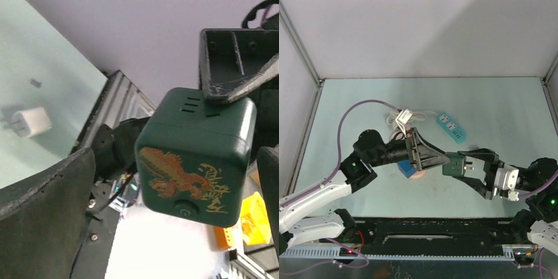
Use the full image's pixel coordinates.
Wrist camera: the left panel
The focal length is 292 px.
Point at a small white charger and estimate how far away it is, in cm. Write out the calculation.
Pixel: (29, 122)
Edges: (26, 109), (35, 135)
Size in the image = √((35 - 26)² + (135 - 109)²) = 28 px
Physical size ≈ 4.4 cm
Distance = focal length · physical size / size in the image = 292 · 4.4 / 28 = 45.9 cm
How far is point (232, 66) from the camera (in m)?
0.19
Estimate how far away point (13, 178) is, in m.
0.42
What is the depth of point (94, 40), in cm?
73.4
